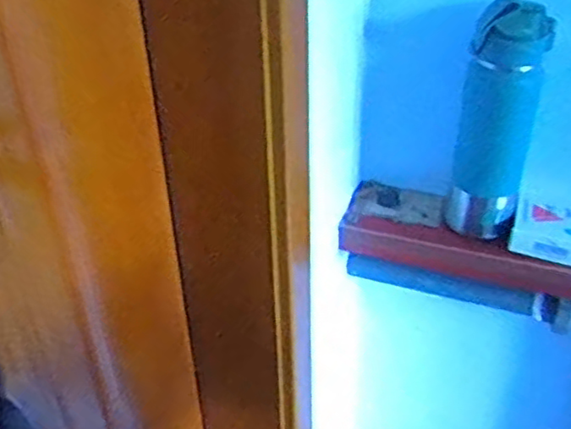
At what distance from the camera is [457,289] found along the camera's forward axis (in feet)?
2.890

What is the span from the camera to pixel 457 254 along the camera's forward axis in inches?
31.22

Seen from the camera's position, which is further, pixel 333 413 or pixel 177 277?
pixel 333 413

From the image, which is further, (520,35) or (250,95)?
(520,35)

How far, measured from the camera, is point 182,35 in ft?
1.637

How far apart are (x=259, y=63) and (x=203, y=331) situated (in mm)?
373

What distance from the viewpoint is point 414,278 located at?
891 mm

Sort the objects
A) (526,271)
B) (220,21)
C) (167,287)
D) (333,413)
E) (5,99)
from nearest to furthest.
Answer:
(5,99) < (220,21) < (167,287) < (526,271) < (333,413)

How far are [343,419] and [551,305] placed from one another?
20.44 inches

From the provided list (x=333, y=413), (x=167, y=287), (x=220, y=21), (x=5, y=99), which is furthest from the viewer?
(x=333, y=413)

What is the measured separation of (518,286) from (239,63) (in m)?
0.469

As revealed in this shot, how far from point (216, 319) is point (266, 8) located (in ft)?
1.292

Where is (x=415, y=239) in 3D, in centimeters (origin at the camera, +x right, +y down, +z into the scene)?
(15.7, 3.0, 80.3)

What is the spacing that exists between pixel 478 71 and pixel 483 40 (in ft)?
0.137

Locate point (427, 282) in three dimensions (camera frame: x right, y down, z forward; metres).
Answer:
(0.189, 0.090, 0.888)

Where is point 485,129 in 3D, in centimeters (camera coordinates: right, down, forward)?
(23.7, -10.1, 78.7)

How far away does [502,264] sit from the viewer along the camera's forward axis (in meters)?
0.776

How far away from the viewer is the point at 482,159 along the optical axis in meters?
0.829

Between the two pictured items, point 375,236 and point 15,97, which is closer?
point 15,97

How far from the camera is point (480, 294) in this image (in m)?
0.868

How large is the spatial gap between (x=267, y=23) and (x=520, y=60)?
1.087ft

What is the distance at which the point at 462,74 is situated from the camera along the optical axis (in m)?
0.728

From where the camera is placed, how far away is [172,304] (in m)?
0.676
